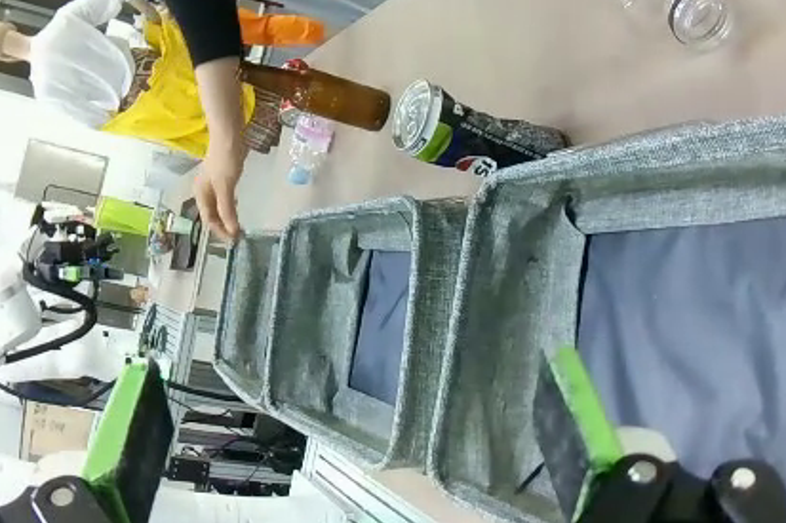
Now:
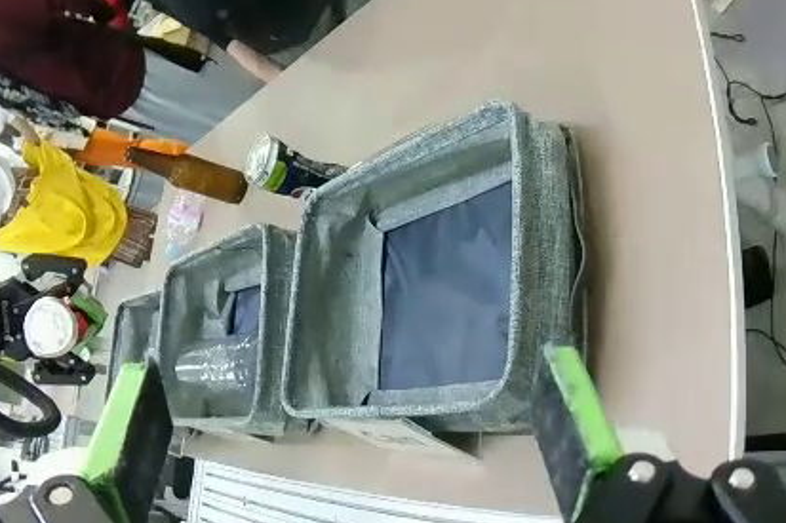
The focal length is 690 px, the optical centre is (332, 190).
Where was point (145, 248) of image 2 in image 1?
[273, 133]
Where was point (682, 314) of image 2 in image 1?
out of view
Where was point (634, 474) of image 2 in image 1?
on the gripper
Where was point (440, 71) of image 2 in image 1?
[677, 2]
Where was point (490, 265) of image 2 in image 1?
[751, 337]
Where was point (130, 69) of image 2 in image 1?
out of view
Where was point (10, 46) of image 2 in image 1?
out of view
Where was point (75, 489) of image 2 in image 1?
on the gripper
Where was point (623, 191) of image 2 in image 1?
out of view
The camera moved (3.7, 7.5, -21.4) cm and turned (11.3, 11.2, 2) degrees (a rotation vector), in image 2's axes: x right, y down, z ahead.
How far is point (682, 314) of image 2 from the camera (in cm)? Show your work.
Match in image 1: out of view, so can't triangulate
Depth ≈ 39.3 cm
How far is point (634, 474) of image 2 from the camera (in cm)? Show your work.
Match in image 1: it moves with the camera, so can't triangulate
Depth ≈ 9.9 cm
